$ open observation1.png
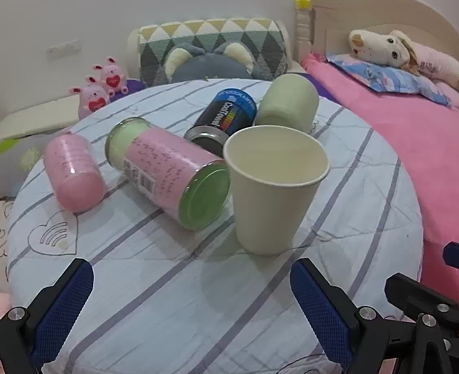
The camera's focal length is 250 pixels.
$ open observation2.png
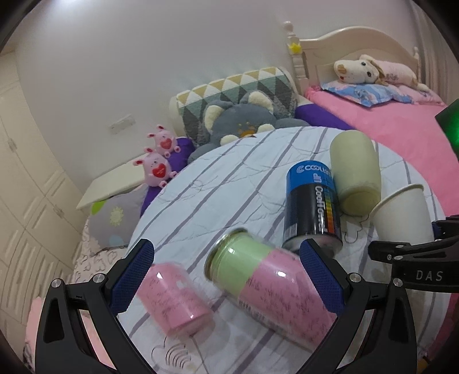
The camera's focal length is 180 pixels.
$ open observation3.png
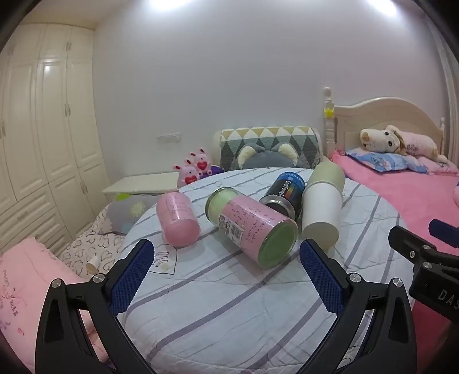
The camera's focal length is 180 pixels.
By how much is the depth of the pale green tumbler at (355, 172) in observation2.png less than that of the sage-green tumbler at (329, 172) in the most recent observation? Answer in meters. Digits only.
0.128
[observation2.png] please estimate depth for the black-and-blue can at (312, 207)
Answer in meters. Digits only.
0.156
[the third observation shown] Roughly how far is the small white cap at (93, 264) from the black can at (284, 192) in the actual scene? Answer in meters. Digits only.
0.988
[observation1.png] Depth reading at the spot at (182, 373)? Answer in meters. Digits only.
0.131
